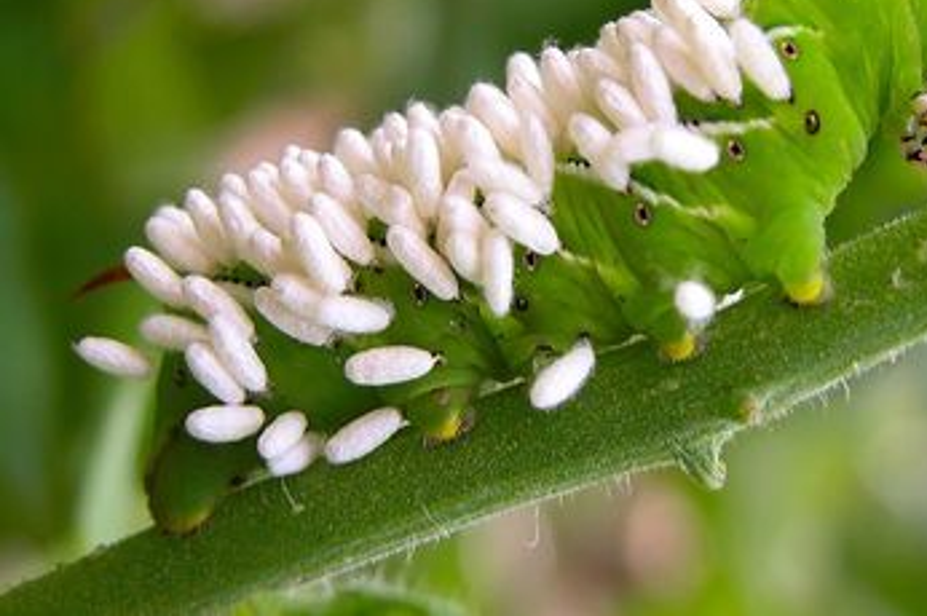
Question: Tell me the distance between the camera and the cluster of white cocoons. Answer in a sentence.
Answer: In camera coordinates, the cluster of white cocoons has a depth of 15.2 centimetres.

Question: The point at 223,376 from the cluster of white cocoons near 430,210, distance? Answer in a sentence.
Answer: In the real scene, the point at 223,376 and the cluster of white cocoons near 430,210 are separated by 1.3 centimetres, point to point.

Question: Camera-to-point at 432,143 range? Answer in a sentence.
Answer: The picture puts the point at 432,143 at a depth of 15.1 centimetres.

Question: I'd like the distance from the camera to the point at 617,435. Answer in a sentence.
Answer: The scene depth at the point at 617,435 is 14.1 centimetres.

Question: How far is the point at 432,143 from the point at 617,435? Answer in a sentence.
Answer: distance from the point at 432,143 to the point at 617,435 is roughly 1.9 centimetres

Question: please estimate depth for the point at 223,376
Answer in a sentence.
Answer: The picture puts the point at 223,376 at a depth of 15.2 centimetres.

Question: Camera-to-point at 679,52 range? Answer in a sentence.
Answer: Along the camera's viewing axis, the point at 679,52 is 15.1 centimetres out.

